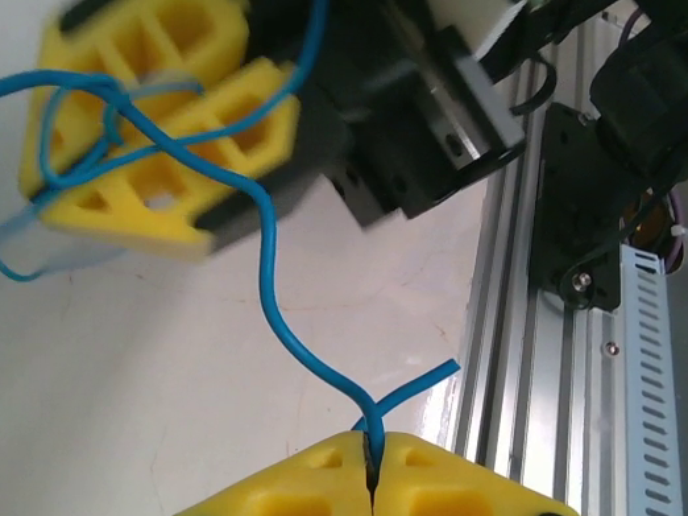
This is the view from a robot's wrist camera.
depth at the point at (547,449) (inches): 11.8
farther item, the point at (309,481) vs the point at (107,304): point at (107,304)
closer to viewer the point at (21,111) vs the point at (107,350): point at (107,350)
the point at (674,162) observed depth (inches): 12.0
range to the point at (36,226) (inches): 11.5
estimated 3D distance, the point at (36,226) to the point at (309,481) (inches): 11.0
